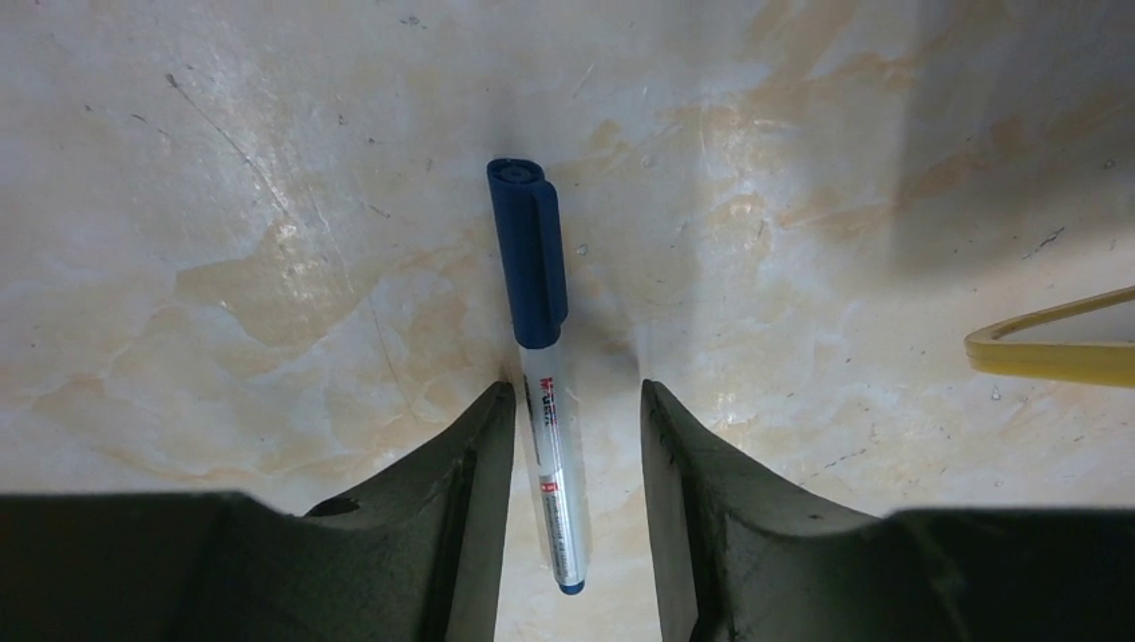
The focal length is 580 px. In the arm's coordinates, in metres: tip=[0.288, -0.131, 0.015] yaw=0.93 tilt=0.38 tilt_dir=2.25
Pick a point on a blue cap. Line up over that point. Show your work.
Blue cap: at (526, 203)
Spot straight below the gripper: (575, 385)
Offset right in the image ≈ -0.011 m
Offset up in the image ≈ 0.053 m
Image right, in the arm's axes = (cos(yaw), sin(yaw)) = (cos(0.93), sin(0.93)) = (0.598, 0.802)
Image up, in the arm's axes = (-sin(yaw), cos(yaw)) = (-0.802, 0.598)
Move = offset right × image right + offset up × image up = -0.011 × (0.598, 0.802) + 0.053 × (-0.802, 0.598) = (-0.049, 0.023) m
Target = tip + move = (0.288, -0.131) + (-0.049, 0.023) = (0.239, -0.108) m
Distance to move = √((-0.049)² + 0.023²) = 0.054 m
Already lined up (within 0.02 m)? 0.054 ≥ 0.02, so no
